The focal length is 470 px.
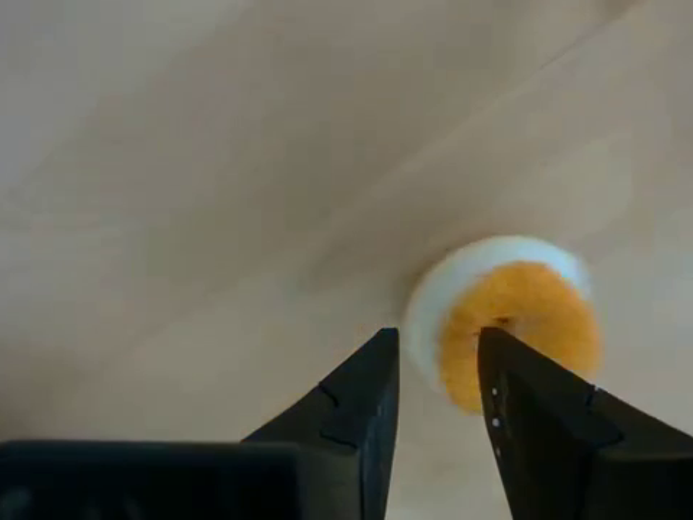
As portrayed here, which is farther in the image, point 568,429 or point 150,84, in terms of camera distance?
point 150,84

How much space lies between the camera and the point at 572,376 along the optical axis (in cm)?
7.4

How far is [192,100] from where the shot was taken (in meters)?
0.098

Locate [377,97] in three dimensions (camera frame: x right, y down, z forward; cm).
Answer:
(0.7, -3.5, 10.2)

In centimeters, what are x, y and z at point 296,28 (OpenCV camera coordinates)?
(-1.0, -4.6, 9.5)

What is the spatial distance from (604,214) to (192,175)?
0.103m

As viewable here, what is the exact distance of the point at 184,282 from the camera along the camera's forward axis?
0.111 m

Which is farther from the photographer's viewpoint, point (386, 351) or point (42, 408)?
point (42, 408)

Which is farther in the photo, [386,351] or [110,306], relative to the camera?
[110,306]

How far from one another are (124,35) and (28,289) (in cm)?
5.9

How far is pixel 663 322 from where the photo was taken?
0.449ft

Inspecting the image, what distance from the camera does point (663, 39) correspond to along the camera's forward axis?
0.103 meters

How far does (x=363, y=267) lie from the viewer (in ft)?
0.380

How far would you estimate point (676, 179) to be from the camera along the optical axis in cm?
11.7

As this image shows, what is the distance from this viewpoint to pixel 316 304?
117mm

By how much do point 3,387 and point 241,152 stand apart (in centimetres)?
8.1

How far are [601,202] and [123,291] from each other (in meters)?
0.120
